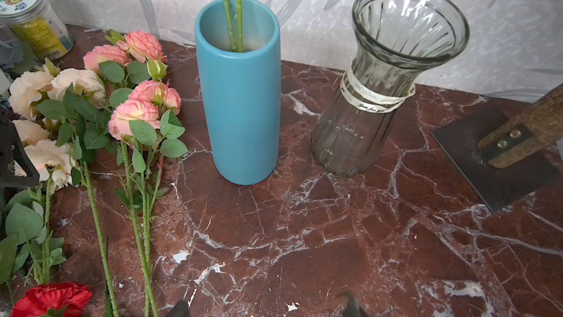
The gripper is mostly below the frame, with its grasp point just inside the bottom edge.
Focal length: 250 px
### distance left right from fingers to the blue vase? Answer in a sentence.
Measured sideways from the fingers, the position of the blue vase is 23 mm left.

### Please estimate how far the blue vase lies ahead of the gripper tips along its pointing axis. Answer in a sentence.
Moving straight along its axis, the tool tip reaches the level of the blue vase after 167 mm.

